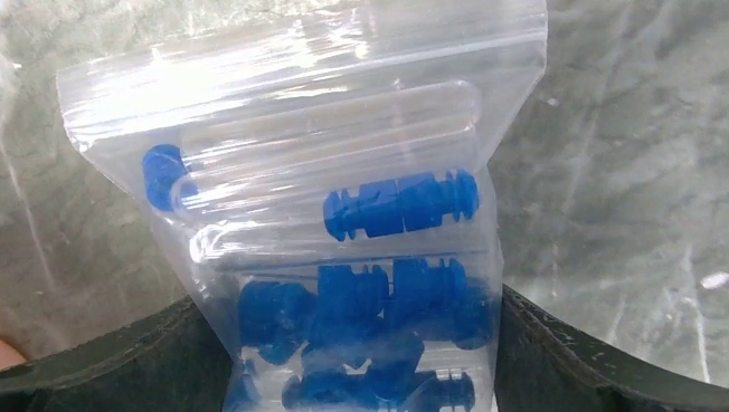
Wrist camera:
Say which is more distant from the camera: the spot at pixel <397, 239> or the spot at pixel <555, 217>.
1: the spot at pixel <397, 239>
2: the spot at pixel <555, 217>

2

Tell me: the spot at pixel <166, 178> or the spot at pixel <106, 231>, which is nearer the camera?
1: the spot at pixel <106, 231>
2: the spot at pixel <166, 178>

2

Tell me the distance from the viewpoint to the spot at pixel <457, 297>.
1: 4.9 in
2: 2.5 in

1

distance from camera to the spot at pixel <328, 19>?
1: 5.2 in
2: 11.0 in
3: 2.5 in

1

